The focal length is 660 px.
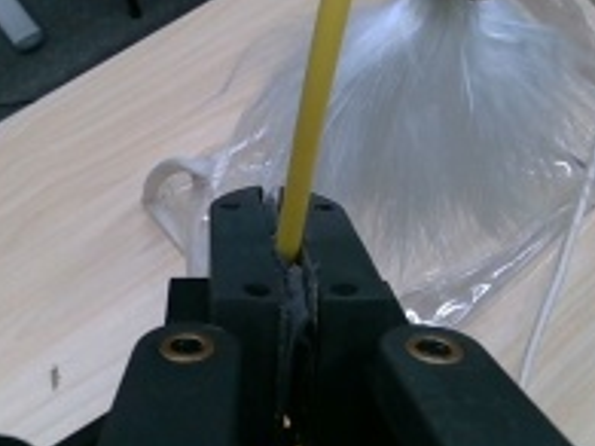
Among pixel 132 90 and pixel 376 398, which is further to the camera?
pixel 132 90

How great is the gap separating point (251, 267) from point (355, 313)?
1.6cm

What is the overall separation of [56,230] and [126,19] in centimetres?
113.5

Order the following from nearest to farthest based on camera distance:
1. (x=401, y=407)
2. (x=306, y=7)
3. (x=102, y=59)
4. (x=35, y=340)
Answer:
(x=401, y=407)
(x=35, y=340)
(x=306, y=7)
(x=102, y=59)

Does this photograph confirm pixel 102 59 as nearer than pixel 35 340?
No

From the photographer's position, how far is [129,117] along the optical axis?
507 millimetres

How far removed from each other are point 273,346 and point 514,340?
35.5 cm

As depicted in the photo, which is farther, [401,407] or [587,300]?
[587,300]

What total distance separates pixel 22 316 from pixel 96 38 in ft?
3.792

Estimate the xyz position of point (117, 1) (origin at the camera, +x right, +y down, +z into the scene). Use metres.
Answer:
(-0.423, -0.520, 1.496)

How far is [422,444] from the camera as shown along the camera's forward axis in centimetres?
6.5

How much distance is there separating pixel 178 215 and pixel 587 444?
278 mm

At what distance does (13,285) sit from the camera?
43.2 cm

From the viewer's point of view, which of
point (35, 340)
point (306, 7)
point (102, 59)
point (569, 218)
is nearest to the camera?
point (35, 340)

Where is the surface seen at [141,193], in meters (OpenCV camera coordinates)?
(-0.113, -0.021, 0.469)

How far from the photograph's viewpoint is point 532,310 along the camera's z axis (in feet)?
1.380

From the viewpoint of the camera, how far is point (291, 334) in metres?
0.090

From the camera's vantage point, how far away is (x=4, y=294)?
429mm

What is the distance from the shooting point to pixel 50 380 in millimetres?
399

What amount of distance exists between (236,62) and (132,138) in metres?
0.108

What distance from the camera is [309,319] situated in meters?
0.089

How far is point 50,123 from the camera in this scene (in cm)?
50.5

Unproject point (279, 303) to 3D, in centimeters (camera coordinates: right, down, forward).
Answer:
(-0.3, 1.0, 8.4)
